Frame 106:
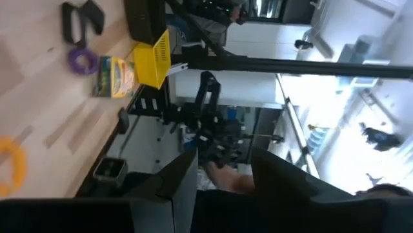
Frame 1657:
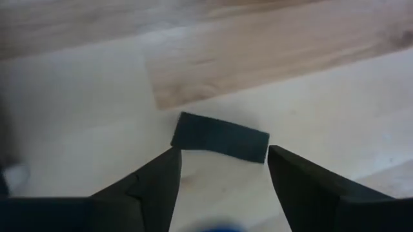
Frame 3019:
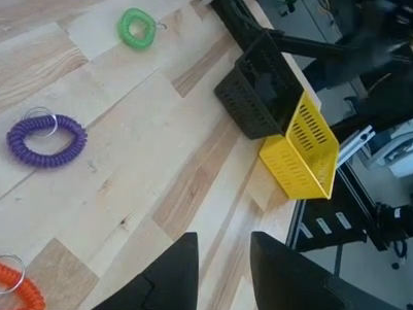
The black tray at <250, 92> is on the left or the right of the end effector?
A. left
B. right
B
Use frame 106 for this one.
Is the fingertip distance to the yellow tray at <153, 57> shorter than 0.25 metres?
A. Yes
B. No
B
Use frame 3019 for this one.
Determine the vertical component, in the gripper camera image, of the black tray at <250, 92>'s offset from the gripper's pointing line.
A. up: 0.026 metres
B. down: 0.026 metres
A
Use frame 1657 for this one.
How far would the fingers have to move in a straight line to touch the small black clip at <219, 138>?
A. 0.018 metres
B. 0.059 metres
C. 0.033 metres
A
